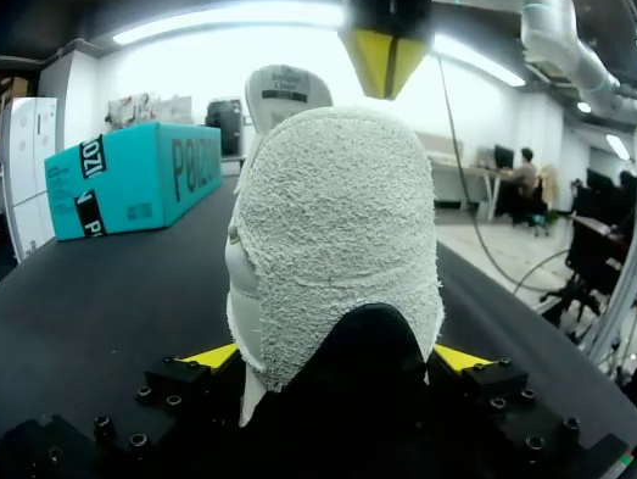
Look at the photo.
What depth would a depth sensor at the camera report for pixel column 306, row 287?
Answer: ~2.7in
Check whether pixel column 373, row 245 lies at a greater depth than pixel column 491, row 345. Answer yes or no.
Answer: no
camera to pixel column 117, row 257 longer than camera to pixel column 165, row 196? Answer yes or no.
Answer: no
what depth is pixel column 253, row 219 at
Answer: ~2.7in
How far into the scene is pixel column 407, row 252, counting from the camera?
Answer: ~2.6in
